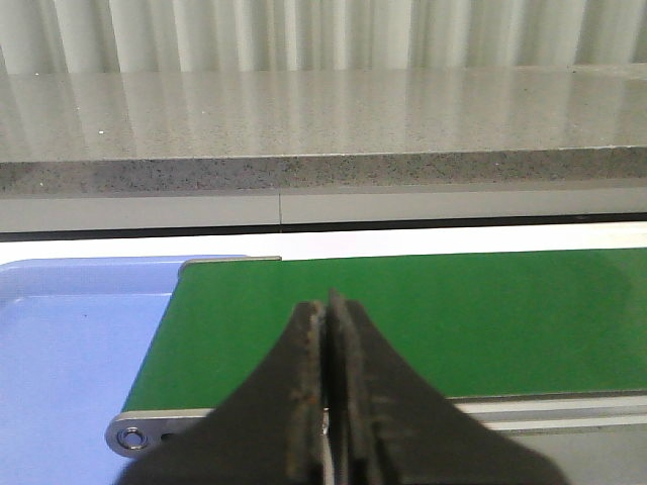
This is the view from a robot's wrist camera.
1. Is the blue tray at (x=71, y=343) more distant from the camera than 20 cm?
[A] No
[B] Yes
[B] Yes
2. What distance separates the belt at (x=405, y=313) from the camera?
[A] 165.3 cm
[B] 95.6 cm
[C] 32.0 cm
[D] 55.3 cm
[C] 32.0 cm
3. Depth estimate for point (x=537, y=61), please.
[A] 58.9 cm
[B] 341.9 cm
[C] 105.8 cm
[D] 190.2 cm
[C] 105.8 cm
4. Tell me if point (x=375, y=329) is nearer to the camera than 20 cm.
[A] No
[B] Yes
[B] Yes
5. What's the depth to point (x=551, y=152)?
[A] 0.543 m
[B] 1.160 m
[A] 0.543 m
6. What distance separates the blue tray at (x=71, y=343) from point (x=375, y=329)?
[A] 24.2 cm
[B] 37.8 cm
[B] 37.8 cm
